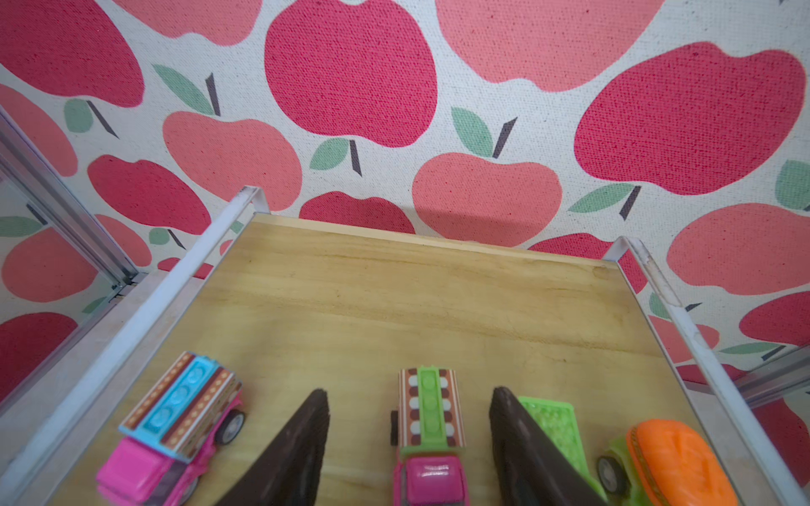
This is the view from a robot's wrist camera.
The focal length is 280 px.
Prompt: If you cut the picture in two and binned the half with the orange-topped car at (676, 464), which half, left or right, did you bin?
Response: right

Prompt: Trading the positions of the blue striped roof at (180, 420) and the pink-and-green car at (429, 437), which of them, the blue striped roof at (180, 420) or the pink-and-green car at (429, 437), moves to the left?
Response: the pink-and-green car

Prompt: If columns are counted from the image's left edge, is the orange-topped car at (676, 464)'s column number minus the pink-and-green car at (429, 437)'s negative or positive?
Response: positive

